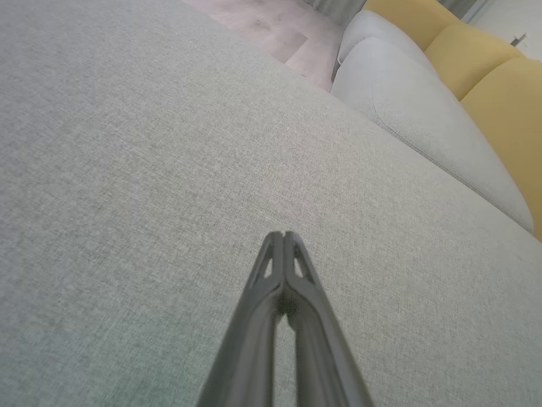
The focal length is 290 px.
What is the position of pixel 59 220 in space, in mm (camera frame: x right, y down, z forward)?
(-102, 8, 139)

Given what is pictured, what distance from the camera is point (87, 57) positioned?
218 millimetres

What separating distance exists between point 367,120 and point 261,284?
0.388 meters

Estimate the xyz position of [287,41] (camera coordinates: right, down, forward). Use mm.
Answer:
(108, -1019, 1830)

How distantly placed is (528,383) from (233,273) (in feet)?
0.841

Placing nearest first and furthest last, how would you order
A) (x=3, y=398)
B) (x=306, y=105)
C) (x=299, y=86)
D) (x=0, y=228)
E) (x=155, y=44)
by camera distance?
(x=3, y=398), (x=0, y=228), (x=155, y=44), (x=306, y=105), (x=299, y=86)

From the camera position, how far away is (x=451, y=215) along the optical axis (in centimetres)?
31.3

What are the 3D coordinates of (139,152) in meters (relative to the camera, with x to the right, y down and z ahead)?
(-0.081, -0.031, 0.180)

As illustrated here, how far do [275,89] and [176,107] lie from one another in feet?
0.439

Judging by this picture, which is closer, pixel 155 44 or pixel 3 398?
pixel 3 398

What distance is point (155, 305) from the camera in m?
0.135

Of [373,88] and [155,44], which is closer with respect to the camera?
[155,44]

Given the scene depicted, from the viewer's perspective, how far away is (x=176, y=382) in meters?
0.122

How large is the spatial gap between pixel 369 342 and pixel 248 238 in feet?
0.325

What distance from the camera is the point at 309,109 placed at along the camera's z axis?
322 millimetres

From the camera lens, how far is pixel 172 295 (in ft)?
0.461

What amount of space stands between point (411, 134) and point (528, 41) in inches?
74.47

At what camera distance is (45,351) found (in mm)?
110

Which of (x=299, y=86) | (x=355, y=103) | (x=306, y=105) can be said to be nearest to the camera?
(x=306, y=105)

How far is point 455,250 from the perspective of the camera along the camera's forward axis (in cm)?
26.7

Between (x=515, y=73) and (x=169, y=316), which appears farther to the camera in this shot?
(x=515, y=73)

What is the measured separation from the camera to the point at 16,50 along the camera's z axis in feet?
0.634

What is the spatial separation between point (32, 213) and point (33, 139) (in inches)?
1.88
